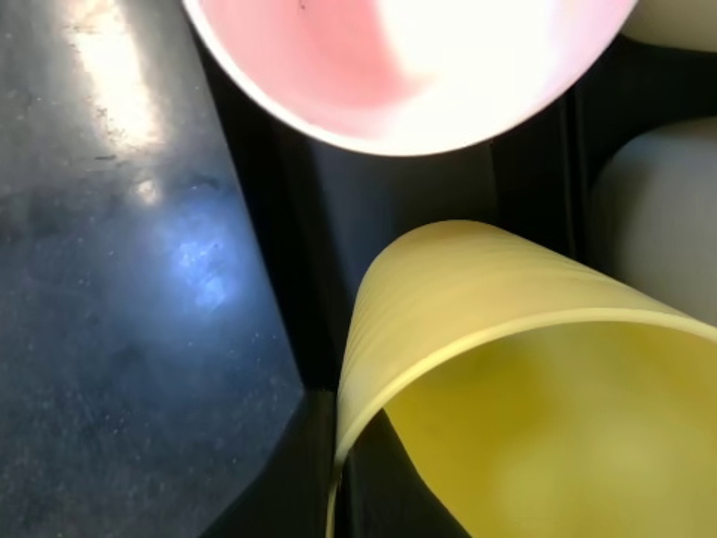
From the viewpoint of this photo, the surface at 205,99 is 16.0 centimetres away.
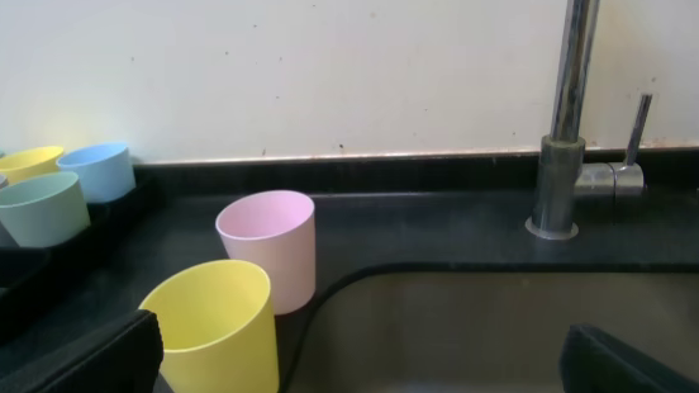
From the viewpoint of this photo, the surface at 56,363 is 7.2 centimetres away.
